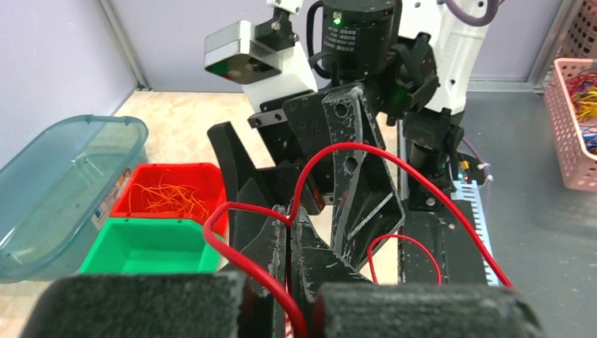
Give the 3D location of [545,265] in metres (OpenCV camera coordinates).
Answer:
(0.353, 0.138, 0.494)

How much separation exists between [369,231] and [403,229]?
357 millimetres

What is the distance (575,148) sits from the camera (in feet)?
1.812

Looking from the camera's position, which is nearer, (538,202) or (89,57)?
(538,202)

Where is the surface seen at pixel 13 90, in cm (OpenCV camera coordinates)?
(-55.8, -15.4, 64.6)

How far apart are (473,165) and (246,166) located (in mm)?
509

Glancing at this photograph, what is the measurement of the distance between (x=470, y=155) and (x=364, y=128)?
51.8 centimetres

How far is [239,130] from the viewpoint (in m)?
0.777

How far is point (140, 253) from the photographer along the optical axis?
0.568 meters

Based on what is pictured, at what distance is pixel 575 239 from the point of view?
516mm

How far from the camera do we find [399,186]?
0.630 meters

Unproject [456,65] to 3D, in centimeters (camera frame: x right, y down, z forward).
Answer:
(21.4, -14.1, 47.0)

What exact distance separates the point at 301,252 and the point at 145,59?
3.344 feet

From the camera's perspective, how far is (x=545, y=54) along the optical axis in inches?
29.32

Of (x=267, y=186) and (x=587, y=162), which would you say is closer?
(x=267, y=186)

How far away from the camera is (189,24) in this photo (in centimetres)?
85.4

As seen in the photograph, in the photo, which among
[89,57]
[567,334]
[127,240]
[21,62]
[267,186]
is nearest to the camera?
[267,186]

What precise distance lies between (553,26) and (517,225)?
0.448 meters

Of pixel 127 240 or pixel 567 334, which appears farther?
pixel 127 240

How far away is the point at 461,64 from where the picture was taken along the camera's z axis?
46.8 centimetres

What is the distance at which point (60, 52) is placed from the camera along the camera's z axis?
0.745 metres

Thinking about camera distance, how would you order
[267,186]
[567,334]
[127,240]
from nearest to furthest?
1. [267,186]
2. [567,334]
3. [127,240]

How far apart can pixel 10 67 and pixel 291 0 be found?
2.332ft
